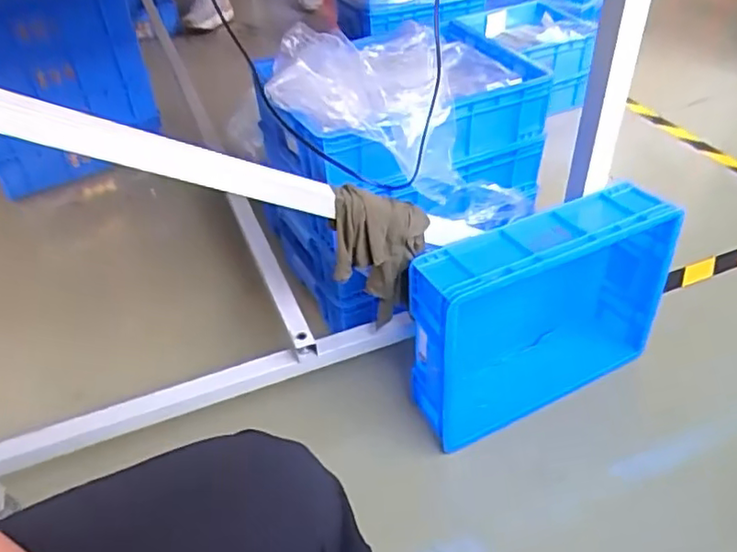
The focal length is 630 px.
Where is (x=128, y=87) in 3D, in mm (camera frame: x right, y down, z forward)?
(-545, -428, 1437)

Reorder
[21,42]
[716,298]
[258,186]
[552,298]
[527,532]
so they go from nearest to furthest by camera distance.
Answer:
1. [258,186]
2. [527,532]
3. [552,298]
4. [716,298]
5. [21,42]

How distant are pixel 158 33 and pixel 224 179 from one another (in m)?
1.767

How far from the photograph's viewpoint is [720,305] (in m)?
1.153

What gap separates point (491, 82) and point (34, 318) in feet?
3.860

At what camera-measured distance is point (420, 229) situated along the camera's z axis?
2.690 feet

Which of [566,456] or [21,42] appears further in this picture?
[21,42]

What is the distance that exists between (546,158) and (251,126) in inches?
28.95

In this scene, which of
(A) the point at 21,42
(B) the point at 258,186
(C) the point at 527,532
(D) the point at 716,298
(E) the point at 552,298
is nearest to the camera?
(B) the point at 258,186

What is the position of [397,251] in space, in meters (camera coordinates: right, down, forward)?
(0.039, -0.032, 0.833)

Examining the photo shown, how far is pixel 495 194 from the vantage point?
0.997 metres

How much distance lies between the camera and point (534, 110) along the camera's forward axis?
96.3cm

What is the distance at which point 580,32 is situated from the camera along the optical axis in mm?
1565

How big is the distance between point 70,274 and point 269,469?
4.254 feet

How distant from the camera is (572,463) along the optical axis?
894mm

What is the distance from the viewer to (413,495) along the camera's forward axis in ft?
2.821

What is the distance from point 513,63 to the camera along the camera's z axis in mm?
995

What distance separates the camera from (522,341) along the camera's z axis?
3.449ft

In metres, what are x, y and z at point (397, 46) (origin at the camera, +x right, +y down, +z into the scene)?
(0.048, -0.377, 1.030)

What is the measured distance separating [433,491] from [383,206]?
0.399m

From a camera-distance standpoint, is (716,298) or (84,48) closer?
(716,298)

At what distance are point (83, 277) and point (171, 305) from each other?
23.7cm
